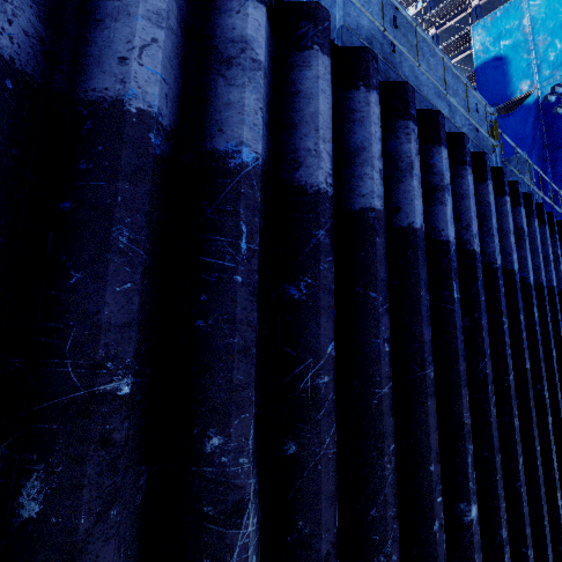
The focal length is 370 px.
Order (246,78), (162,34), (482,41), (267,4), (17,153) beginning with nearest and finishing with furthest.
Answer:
1. (17,153)
2. (162,34)
3. (246,78)
4. (267,4)
5. (482,41)

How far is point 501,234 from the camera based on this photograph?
3943mm

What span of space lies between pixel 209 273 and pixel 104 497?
2.81ft

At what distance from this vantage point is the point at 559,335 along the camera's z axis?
15.2 feet

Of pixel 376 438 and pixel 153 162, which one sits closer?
pixel 153 162

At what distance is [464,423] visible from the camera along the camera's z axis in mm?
2660

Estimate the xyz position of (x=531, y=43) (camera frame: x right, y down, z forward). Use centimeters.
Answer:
(1780, -1688, 2467)

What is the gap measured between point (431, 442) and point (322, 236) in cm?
155

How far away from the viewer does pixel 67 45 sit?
147cm

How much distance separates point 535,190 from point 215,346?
712cm

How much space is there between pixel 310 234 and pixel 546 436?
3811 mm

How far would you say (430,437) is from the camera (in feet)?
7.72

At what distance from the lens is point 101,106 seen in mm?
1431

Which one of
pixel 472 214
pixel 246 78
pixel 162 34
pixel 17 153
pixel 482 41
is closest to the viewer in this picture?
pixel 17 153

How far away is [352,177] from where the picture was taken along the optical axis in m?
2.39

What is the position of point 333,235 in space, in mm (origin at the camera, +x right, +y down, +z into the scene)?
(327, -279, 2214)

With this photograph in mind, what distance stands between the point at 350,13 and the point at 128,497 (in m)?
4.49

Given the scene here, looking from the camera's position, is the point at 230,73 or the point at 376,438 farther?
the point at 376,438

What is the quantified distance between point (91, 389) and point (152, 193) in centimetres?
72

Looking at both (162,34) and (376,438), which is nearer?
(162,34)

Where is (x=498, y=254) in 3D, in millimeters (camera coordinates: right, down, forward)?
(2241, -271, 3609)

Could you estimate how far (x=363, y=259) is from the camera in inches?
89.6

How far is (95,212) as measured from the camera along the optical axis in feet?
4.42
